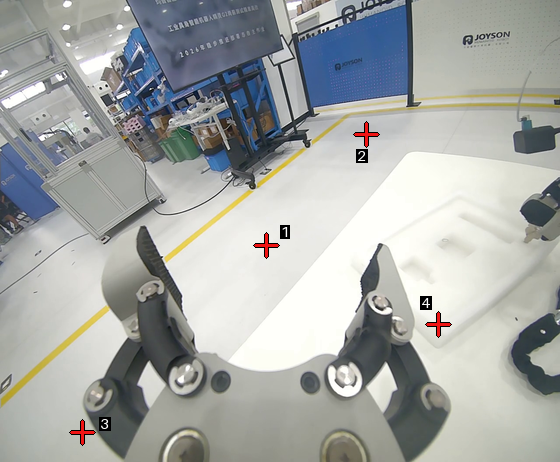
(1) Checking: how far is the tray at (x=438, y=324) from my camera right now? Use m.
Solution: 0.29 m
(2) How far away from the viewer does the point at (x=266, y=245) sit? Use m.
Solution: 1.52 m
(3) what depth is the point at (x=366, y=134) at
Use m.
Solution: 2.32 m
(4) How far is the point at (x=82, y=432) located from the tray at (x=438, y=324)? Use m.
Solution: 1.58 m
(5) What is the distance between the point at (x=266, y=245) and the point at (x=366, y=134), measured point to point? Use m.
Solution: 1.83 m
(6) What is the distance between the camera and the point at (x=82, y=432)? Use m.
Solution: 0.91 m
